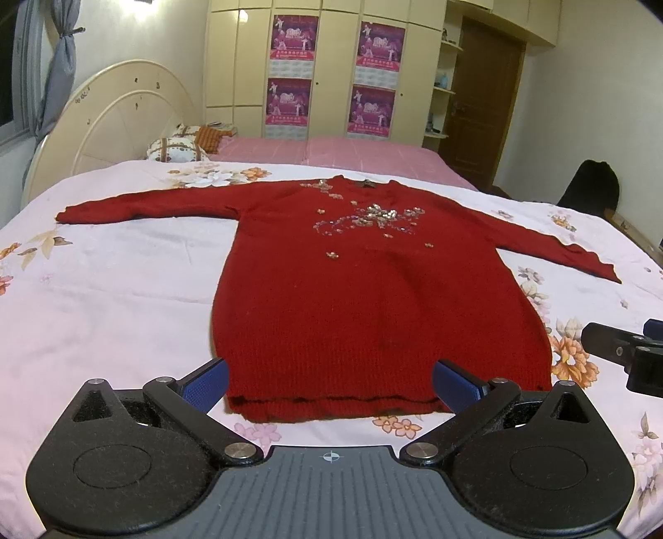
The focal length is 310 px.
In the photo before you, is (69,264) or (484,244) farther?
(484,244)

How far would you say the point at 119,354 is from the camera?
0.818ft

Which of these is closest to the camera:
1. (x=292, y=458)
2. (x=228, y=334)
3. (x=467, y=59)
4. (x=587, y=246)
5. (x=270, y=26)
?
(x=292, y=458)

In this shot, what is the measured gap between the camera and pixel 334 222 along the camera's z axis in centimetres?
50.0

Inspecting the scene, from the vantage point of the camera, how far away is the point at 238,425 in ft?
0.703

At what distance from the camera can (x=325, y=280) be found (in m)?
0.367

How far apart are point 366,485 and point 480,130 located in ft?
12.599

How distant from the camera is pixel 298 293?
344 millimetres

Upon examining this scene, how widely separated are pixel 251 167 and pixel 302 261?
437 millimetres

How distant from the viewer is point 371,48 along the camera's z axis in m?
2.069

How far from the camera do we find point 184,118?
6.290 ft

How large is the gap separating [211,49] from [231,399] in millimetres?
2923

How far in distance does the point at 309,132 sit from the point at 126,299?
266.3 centimetres

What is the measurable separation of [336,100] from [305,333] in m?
2.690

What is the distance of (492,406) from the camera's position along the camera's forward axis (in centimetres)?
8.0

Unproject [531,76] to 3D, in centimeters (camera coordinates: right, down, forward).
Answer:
(225.9, -238.6, 235.2)

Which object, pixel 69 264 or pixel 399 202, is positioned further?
pixel 399 202

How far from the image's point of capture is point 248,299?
0.325m

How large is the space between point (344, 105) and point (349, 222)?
2434 mm

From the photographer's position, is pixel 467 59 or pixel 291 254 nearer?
pixel 291 254

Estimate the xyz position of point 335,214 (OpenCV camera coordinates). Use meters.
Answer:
(0.007, -0.128, 0.526)

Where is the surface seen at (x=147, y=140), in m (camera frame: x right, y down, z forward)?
(-1.100, -0.893, 1.495)

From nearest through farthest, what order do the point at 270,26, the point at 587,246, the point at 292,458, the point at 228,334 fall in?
1. the point at 292,458
2. the point at 228,334
3. the point at 587,246
4. the point at 270,26
